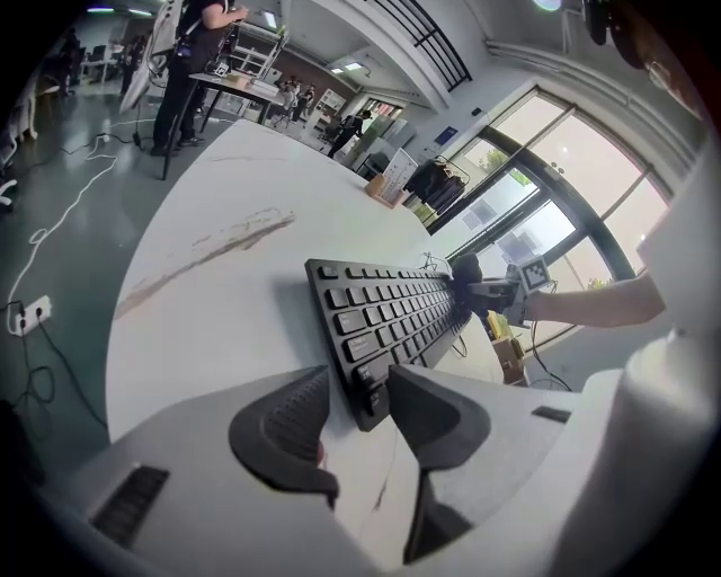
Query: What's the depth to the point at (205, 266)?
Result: 9.2 cm
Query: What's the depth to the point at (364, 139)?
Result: 359.1 cm
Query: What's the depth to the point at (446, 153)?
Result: 260.7 cm
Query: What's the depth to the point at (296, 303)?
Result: 12.5 cm
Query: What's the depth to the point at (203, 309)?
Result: 8.0 cm
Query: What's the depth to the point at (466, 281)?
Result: 36.4 cm
